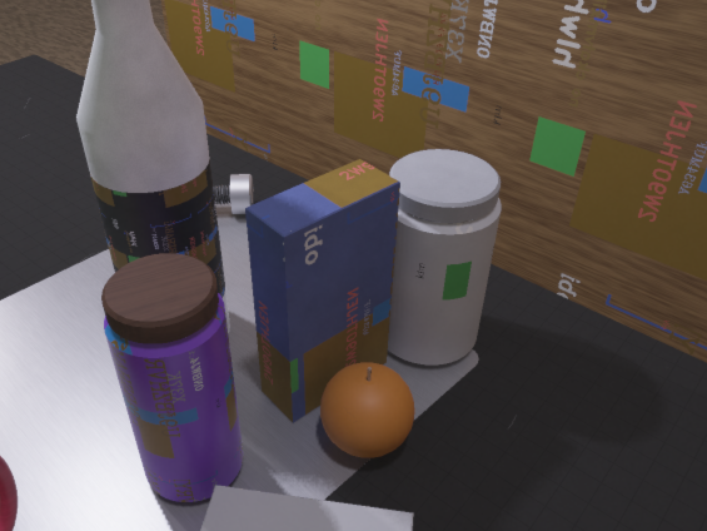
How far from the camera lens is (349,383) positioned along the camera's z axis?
0.414m

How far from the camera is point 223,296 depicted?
0.496 m

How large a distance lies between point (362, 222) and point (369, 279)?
0.049 meters

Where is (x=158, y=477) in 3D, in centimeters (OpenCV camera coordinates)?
(-11.4, 12.4, 39.0)

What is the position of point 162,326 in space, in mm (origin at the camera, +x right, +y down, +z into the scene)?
(-91, 29, 315)

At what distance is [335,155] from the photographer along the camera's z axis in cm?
102.2

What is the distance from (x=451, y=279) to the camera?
445 mm

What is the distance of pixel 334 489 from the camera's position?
0.418m

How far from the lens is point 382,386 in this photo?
0.413 meters

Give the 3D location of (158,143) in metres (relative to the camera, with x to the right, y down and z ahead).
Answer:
(-0.113, -0.071, 0.386)

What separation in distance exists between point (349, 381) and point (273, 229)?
0.112 m

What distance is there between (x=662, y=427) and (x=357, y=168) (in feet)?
0.889

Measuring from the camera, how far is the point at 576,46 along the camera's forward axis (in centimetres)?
71.2

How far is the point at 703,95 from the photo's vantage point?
25.88 inches

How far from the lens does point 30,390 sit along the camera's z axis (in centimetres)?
47.2
